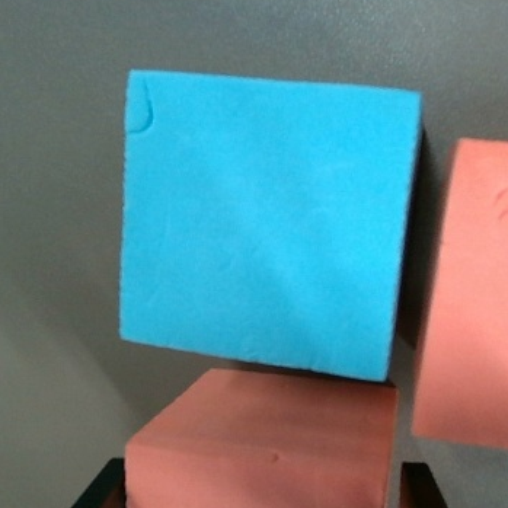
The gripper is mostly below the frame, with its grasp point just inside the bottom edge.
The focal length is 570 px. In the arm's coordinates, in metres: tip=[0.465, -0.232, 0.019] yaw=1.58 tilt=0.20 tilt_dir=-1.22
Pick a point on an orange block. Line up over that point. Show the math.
Orange block: at (259, 499)
Spot straight below the gripper: (269, 500)
Gap right in the image ≈ 0.007 m
Gap up in the image ≈ 0.021 m
Image right, in the arm's axes = (cos(yaw), sin(yaw)) = (cos(1.58), sin(1.58)) = (-0.009, 1.000)
Image up, in the arm's axes = (-sin(yaw), cos(yaw)) = (-1.000, -0.009)
Move = gap right · image right + gap up · image up = 0.007 · (-0.009, 1.000) + 0.021 · (-1.000, -0.009) = (-0.021, 0.007) m
New position = tip + move = (0.465, -0.232) + (-0.021, 0.007) = (0.444, -0.225) m
Distance to move = √((-0.021)² + 0.007²) = 0.022 m
Lined up before moving (within 0.02 m)? 0.022 ≥ 0.02, so no
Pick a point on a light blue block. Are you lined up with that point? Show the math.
Light blue block: at (268, 223)
Spot straight below the gripper: (269, 500)
Gap right in the image ≈ 0.011 m
Gap up in the image ≈ 0.082 m
Image right, in the arm's axes = (cos(yaw), sin(yaw)) = (cos(1.58), sin(1.58)) = (-0.009, 1.000)
Image up, in the arm's axes = (-sin(yaw), cos(yaw)) = (-1.000, -0.009)
Move = gap right · image right + gap up · image up = 0.011 · (-0.009, 1.000) + 0.082 · (-1.000, -0.009) = (-0.082, 0.010) m
New position = tip + move = (0.465, -0.232) + (-0.082, 0.010) = (0.383, -0.222) m
Distance to move = √((-0.082)² + 0.010²) = 0.083 m
Lined up (within 0.02 m)? 0.083 ≥ 0.02, so no
